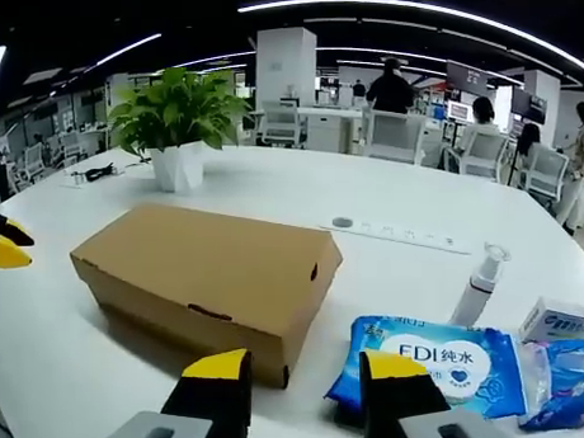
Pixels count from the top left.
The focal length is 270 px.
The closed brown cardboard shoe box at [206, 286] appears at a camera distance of 0.215 meters.
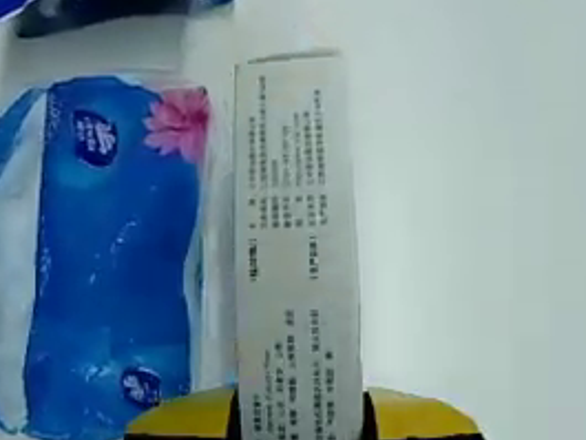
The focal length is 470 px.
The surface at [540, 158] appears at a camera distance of 0.180 meters.
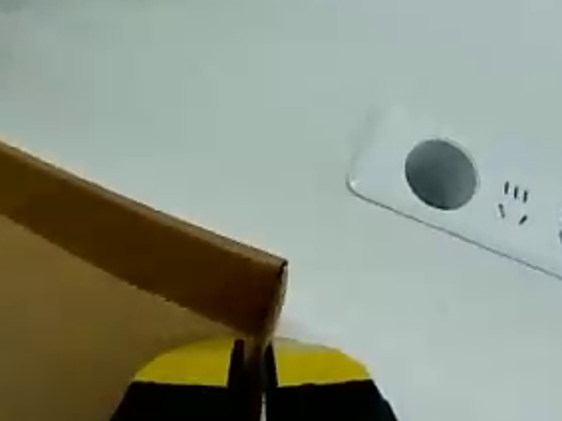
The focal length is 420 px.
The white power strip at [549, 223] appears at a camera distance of 0.200 meters.
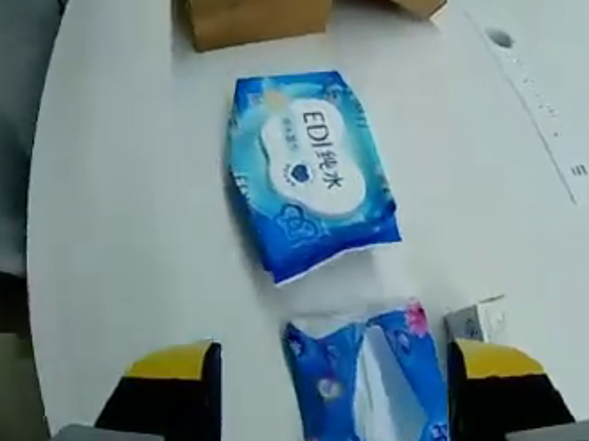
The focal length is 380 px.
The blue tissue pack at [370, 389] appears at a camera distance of 0.223 meters.
